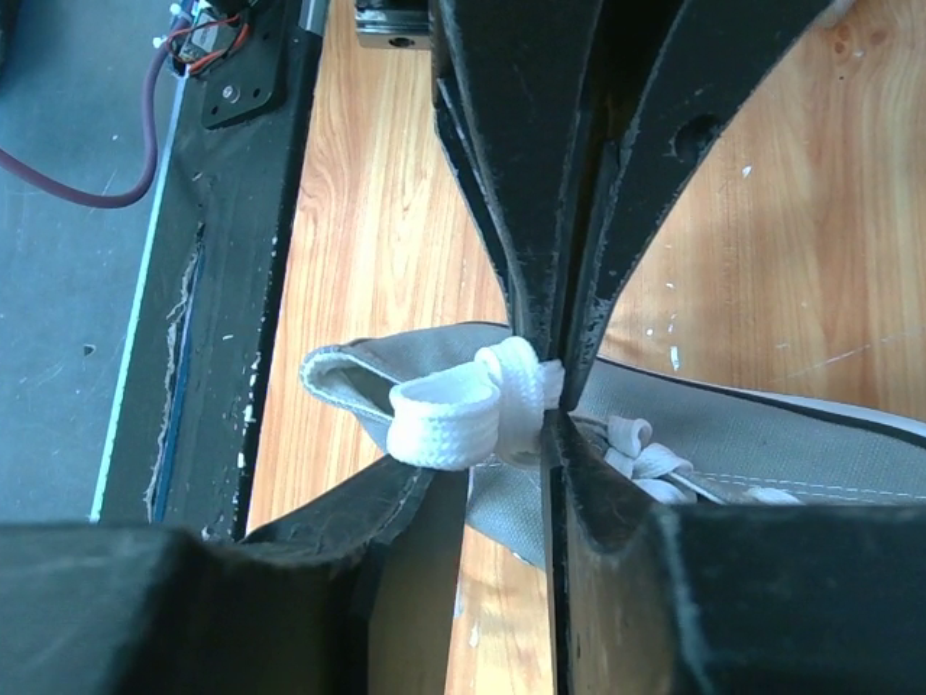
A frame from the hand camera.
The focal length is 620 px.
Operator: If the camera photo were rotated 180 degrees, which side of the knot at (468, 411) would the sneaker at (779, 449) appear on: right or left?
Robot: left
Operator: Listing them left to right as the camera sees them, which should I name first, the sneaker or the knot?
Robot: the knot
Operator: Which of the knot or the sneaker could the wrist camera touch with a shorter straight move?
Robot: the knot
